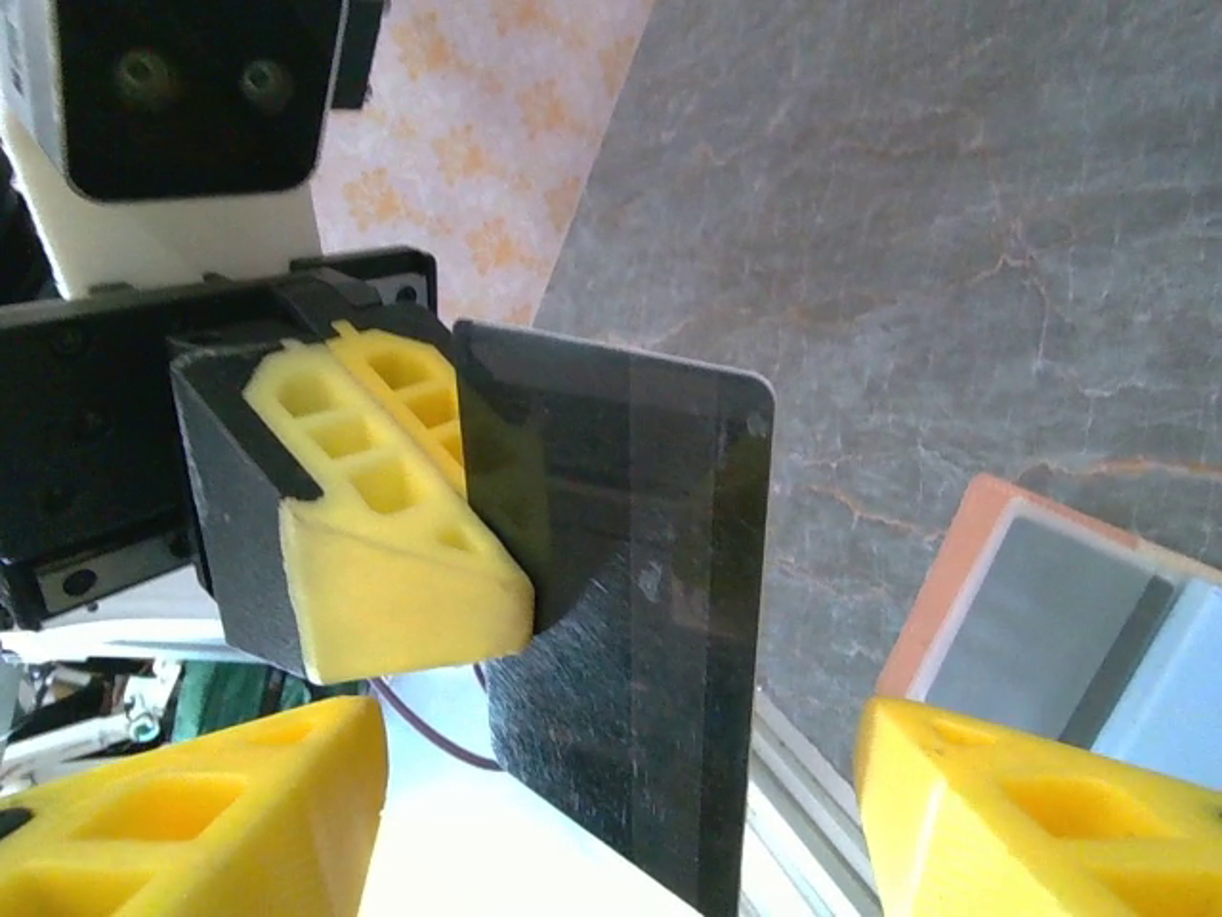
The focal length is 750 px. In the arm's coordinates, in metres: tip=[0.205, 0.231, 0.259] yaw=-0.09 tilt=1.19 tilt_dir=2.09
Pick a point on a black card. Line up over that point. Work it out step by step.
Black card: at (640, 574)
Going straight down, the gripper lands at: (691, 735)
Gap right in the image ~ 0.004 m
Gap up in the image ~ 0.019 m
Image right, in the arm's axes = (cos(yaw), sin(yaw)) = (cos(-0.09), sin(-0.09)) = (0.996, -0.090)
Image up, in the arm's axes = (-sin(yaw), cos(yaw)) = (0.090, 0.996)
Move = gap right * image right + gap up * image up = 0.004 * (0.996, -0.090) + 0.019 * (0.090, 0.996) = (0.006, 0.019) m
Target = tip + move = (0.205, 0.231) + (0.006, 0.019) = (0.211, 0.250) m
Distance to move = sqrt(0.006**2 + 0.019**2) = 0.01992 m
Lined up to begin with (within 0.02 m)? 0.01992 < 0.02, so yes
